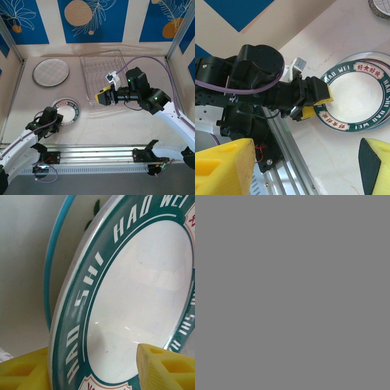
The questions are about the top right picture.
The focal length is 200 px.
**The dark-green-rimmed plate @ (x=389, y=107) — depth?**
Somewhere near 15.9 inches.

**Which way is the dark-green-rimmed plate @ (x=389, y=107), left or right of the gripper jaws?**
Right, judging by the image.

